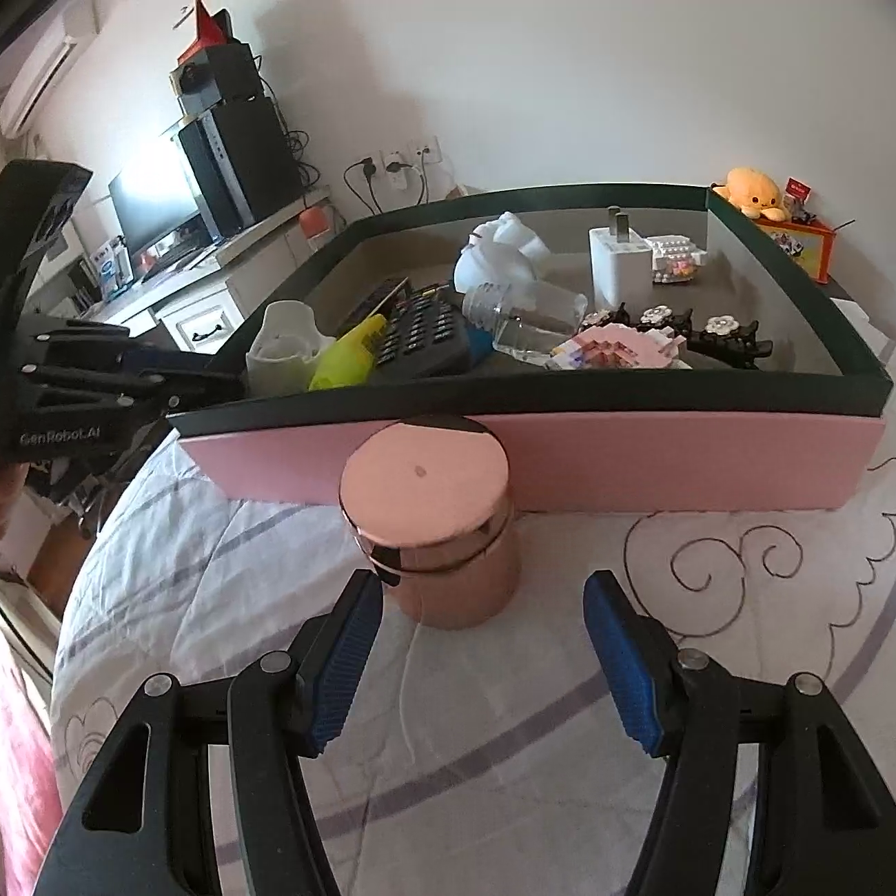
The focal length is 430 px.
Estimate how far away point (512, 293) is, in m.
0.192
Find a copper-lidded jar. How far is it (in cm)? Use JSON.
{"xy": [425, 499], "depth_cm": 10.2}
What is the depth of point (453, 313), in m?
0.189
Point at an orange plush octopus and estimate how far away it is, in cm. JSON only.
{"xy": [750, 191], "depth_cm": 68.5}
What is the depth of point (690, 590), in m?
0.117
